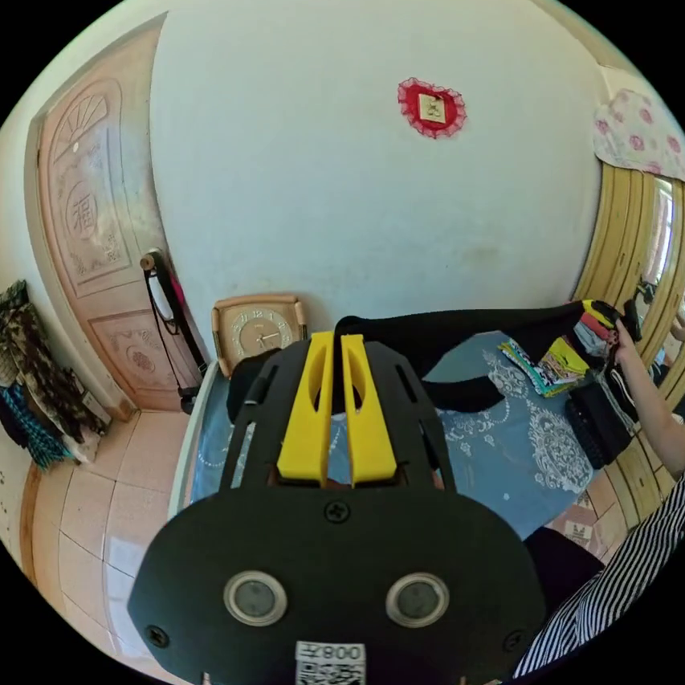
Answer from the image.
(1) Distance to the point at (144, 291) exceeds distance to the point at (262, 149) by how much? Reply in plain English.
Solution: The gap is 269 millimetres.
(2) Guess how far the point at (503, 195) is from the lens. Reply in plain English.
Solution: 771 millimetres.
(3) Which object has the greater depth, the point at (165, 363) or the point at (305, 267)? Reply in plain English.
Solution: That would be the point at (165, 363).
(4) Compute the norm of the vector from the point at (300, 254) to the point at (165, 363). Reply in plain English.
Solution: ~1110 millimetres
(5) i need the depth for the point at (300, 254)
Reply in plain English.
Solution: Roughly 863 millimetres from the viewpoint.
